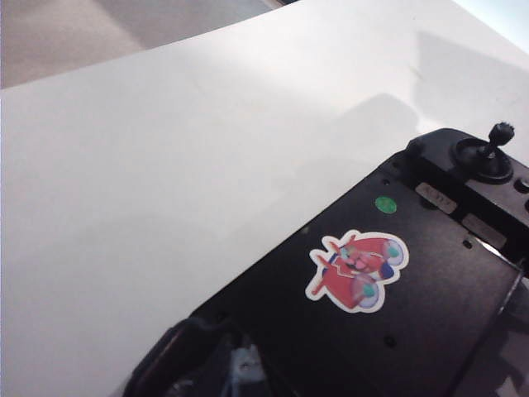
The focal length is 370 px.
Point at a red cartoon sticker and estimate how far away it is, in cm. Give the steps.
Position in the image: (357, 270)
Edge pixels: (317, 267), (399, 276)
Size in the image = √((399 - 317)² + (276 - 267)²) = 82 px
Physical size ≈ 3.4 cm
Distance from the camera = focal length × physical size / size in the image = 370 × 3.4 / 82 = 15.3 cm
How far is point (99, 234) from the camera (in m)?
0.159
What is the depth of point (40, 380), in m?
0.125
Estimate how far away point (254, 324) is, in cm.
12.6
